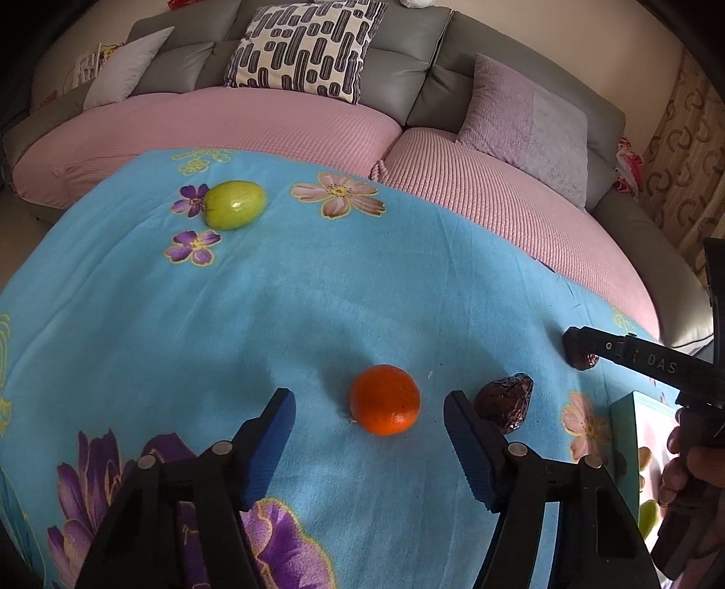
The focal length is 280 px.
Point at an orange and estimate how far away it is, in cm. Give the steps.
Location: (384, 393)
Endpoints: (385, 364), (385, 435)
Apparent size = 435 - 364 = 71 px
Physical size ~ 3.4 cm
Depth = focal length * physical size / apparent size = 280 * 3.4 / 71 = 13.4 cm
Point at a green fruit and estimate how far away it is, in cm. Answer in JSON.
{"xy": [232, 203], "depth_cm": 17.1}
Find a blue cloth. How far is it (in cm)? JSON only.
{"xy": [129, 342], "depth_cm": 11.5}
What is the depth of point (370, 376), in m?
0.13
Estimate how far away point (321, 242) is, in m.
0.20
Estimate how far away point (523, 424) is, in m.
0.16
